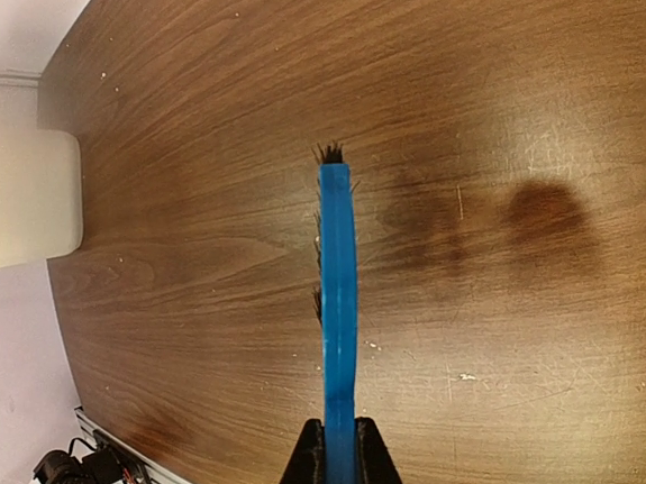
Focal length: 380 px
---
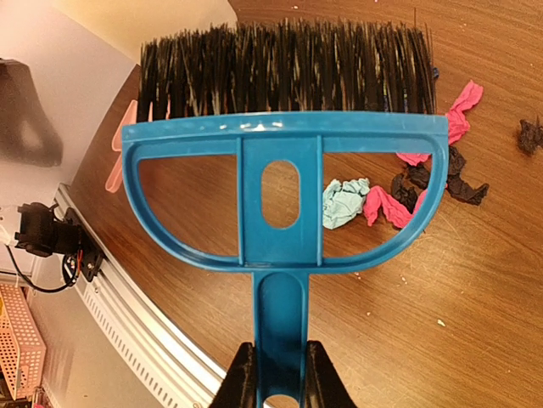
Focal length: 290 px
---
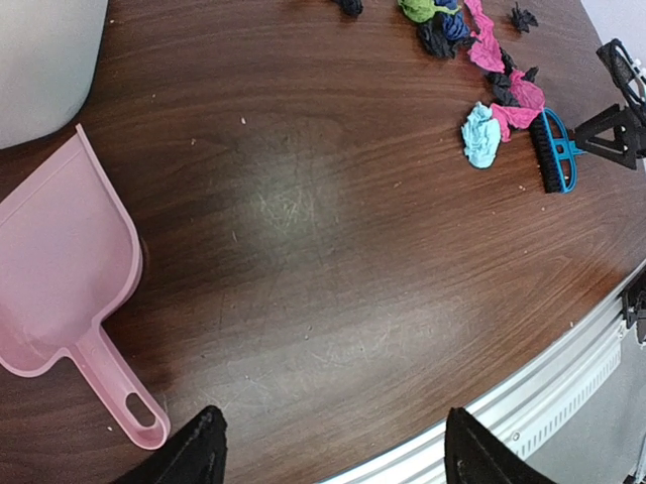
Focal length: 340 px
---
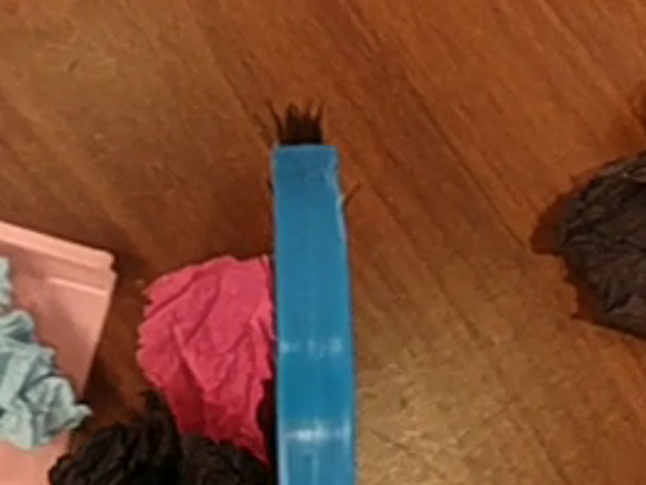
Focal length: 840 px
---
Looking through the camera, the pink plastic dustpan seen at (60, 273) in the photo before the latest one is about 18.3 centimeters away.
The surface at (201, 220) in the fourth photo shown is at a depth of 19.2 centimeters.
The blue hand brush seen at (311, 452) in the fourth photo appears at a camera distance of 8.1 centimeters.
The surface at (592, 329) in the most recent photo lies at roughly 19.5 centimeters from the camera.
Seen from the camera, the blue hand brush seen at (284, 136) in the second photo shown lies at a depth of 8.2 centimeters.
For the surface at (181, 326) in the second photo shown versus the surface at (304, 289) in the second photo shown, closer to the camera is the surface at (304, 289) in the second photo shown.
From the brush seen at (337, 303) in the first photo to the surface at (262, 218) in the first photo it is 19.2 centimeters.
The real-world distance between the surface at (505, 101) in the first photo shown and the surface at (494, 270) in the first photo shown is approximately 8.7 centimeters.
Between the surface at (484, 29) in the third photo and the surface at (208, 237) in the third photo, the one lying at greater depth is the surface at (484, 29) in the third photo.
